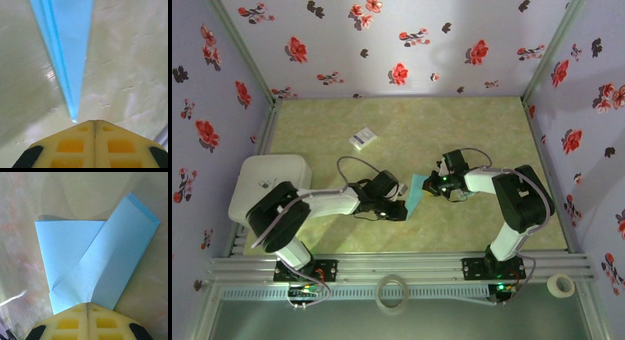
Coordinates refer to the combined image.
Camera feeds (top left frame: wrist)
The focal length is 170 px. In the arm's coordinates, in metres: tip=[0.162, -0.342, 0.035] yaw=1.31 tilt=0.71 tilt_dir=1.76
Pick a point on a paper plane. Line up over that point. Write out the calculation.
Paper plane: pixel (65, 27)
Going straight down, the gripper lands at: (71, 102)
Offset right in the image: about -0.004 m
Offset up in the image: about 0.050 m
Image right, in the arm's axes = (cos(yaw), sin(yaw)) = (cos(1.31), sin(1.31)) = (0.258, 0.966)
Image up, in the arm's axes = (-sin(yaw), cos(yaw)) = (-0.966, 0.258)
Move = offset right * image right + offset up * image up = -0.004 * (0.258, 0.966) + 0.050 * (-0.966, 0.258) = (-0.049, 0.009) m
New position = tip + move = (0.162, -0.342) + (-0.049, 0.009) = (0.113, -0.333) m
Distance to move = sqrt((-0.049)^2 + 0.009^2) = 0.050 m
Already lined up (within 0.02 m)? 0.050 >= 0.02, so no
